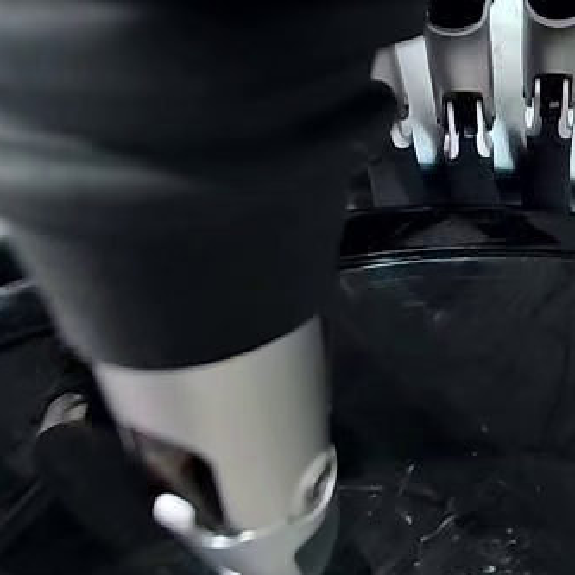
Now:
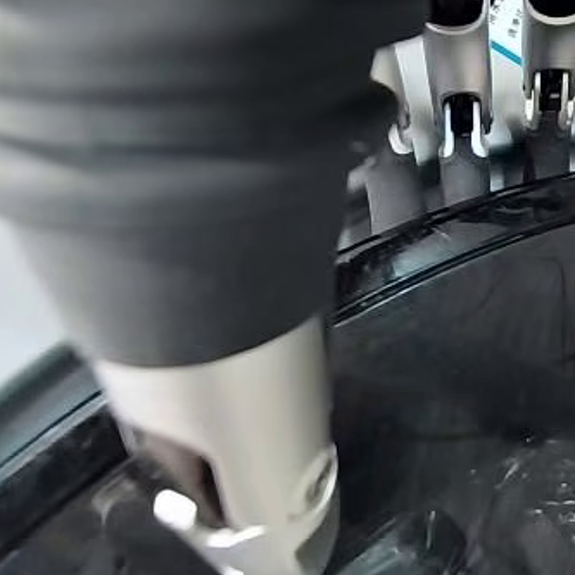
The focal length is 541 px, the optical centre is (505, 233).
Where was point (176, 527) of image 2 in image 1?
on the gripper
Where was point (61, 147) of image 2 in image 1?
on the gripper
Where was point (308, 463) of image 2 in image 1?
on the gripper
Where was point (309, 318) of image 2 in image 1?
on the gripper
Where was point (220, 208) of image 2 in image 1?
on the gripper
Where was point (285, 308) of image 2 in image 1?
on the gripper
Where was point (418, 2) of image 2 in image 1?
on the gripper
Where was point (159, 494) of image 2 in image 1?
on the gripper
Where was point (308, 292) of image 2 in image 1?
on the gripper
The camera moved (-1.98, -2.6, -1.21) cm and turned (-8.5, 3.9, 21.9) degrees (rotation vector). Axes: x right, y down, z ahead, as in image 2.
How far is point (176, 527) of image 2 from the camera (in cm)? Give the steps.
Match in image 1: it moves with the camera, so can't triangulate
Depth ≈ 7.0 cm
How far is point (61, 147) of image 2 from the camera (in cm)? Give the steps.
Match in image 1: it moves with the camera, so can't triangulate
Depth ≈ 4.4 cm
